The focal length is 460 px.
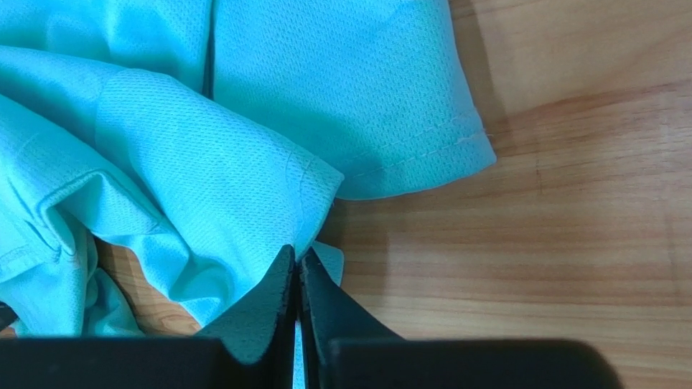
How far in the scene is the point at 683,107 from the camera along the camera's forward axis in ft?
0.382

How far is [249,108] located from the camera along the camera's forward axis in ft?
0.534

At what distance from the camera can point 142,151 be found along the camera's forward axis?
0.177 meters

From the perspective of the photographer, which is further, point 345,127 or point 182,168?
point 182,168

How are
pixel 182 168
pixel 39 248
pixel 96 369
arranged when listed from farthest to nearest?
pixel 39 248 → pixel 182 168 → pixel 96 369

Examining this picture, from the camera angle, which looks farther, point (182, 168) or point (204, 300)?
point (204, 300)

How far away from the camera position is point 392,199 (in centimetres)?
15.8

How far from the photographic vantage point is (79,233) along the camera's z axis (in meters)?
0.216

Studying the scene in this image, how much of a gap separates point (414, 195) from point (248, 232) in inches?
2.35

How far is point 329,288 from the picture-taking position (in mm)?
103

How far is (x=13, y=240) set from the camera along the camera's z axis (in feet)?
0.749

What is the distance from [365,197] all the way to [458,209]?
1.15 inches

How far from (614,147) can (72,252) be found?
0.728ft

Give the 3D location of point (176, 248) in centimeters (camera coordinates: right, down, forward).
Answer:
(-7.3, 2.3, 19.2)

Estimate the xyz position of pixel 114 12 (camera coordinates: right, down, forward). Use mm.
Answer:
(-87, -69, 166)

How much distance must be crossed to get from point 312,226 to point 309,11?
0.221 ft

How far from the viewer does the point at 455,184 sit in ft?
0.482

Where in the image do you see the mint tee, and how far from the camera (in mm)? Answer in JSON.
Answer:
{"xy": [173, 143], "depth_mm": 167}
